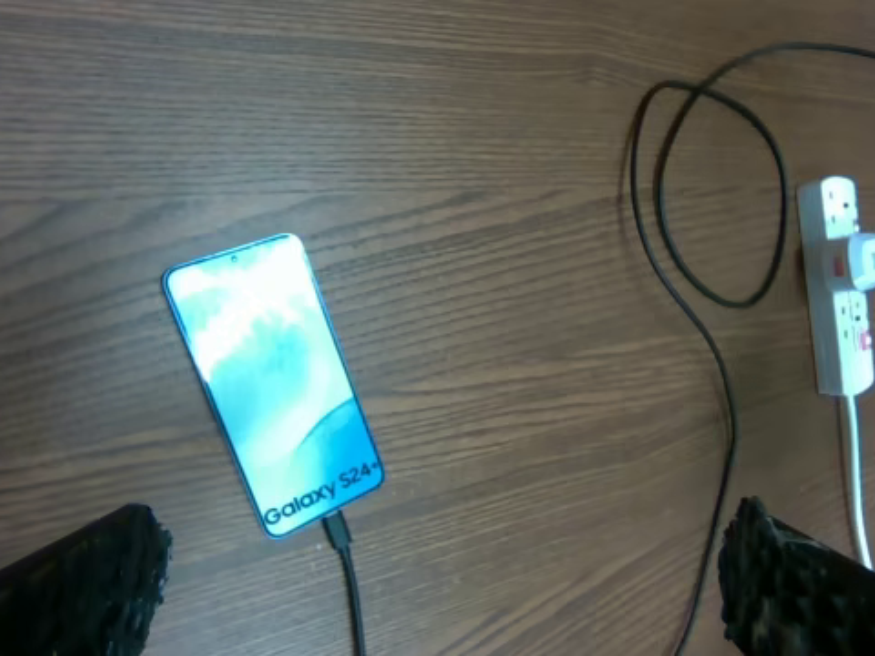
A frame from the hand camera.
Q: Can the hand, opened 0.05 meters, get around the phone? Write 1 for yes and 0 for no.
A: 0
Q: Work out how long the phone is. No need to be exact.
A: 0.16 meters
Q: Work out how far the power strip is from the camera's viewpoint. No need to be exact.
A: 0.54 meters
